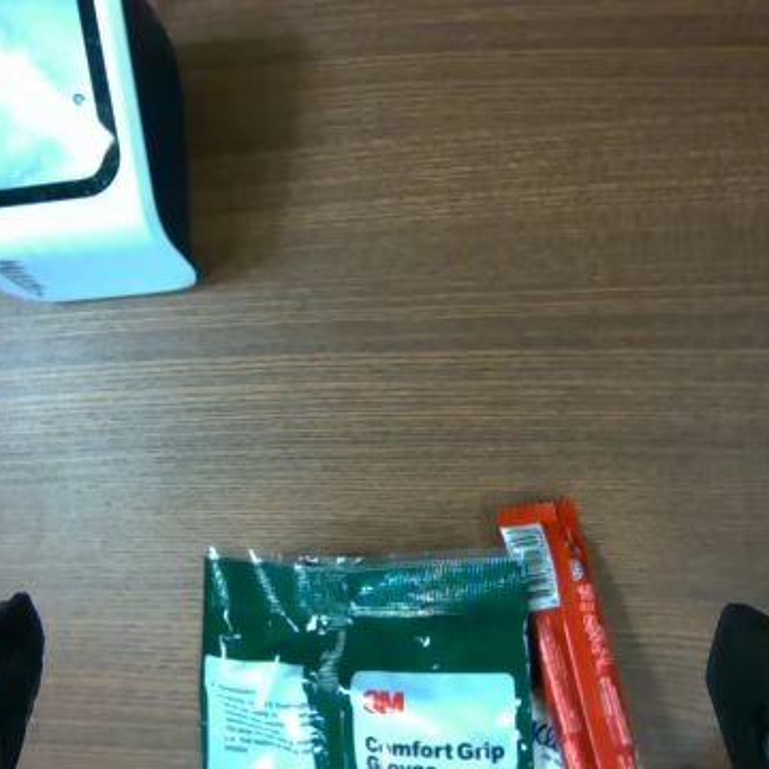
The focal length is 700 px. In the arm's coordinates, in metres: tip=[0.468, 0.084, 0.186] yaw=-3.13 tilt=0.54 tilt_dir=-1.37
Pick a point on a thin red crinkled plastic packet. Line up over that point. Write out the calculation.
Thin red crinkled plastic packet: pixel (541, 526)
Going straight down, the gripper lands at: (429, 513)
Gap right in the image ≈ 0.044 m
Gap up in the image ≈ -0.004 m
Image right, in the arm's axes = (cos(yaw), sin(yaw)) = (cos(-3.13), sin(-3.13)) = (-1.000, -0.012)
Image up, in the arm's axes = (-sin(yaw), cos(yaw)) = (0.012, -1.000)
Move = gap right × image right + gap up × image up = 0.044 × (-1.000, -0.012) + (-0.004) × (0.012, -1.000) = (-0.044, 0.003) m
Target = tip + move = (0.468, 0.084) + (-0.044, 0.003) = (0.424, 0.087) m
Length of the move = √((-0.044)² + 0.003²) = 0.044 m
Lined up already (within 0.02 m)? 0.044 ≥ 0.02, so no
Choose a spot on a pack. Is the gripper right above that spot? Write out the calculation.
Pack: pixel (366, 650)
Going straight down, the gripper lands at: (429, 513)
Gap right in the image ≈ -0.023 m
Gap up in the image ≈ -0.049 m
Image right, in the arm's axes = (cos(yaw), sin(yaw)) = (cos(-3.13), sin(-3.13)) = (-1.000, -0.012)
Image up, in the arm's axes = (-sin(yaw), cos(yaw)) = (0.012, -1.000)
Move = gap right × image right + gap up × image up = -0.023 × (-1.000, -0.012) + (-0.049) × (0.012, -1.000) = (0.022, 0.049) m
Target = tip + move = (0.468, 0.084) + (0.022, 0.049) = (0.490, 0.133) m
Length of the move = √(0.022² + 0.049²) = 0.054 m
Lined up (within 0.02 m)? 0.054 ≥ 0.02, so no
